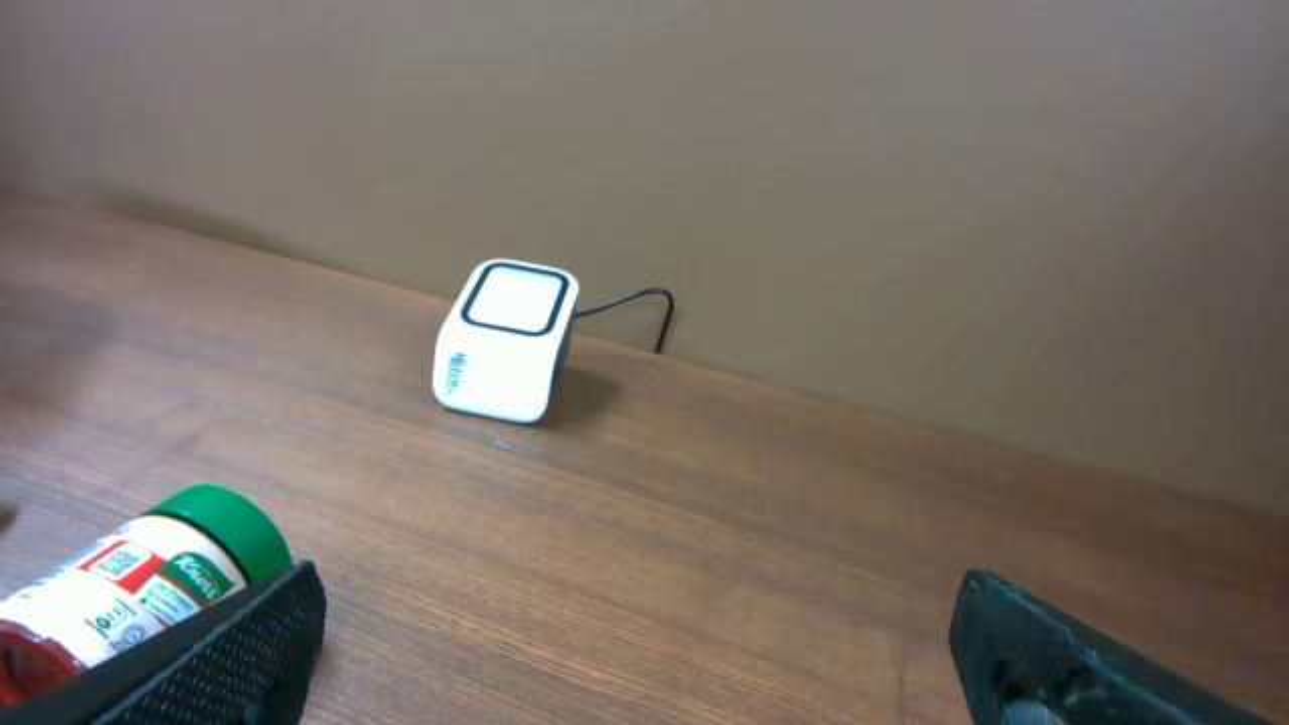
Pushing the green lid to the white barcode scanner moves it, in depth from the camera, farther
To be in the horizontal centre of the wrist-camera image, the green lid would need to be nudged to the right.
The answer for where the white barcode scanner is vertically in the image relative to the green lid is up.
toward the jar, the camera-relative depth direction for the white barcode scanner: closer
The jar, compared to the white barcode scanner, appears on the left side in the image.
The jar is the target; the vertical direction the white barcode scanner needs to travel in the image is down.
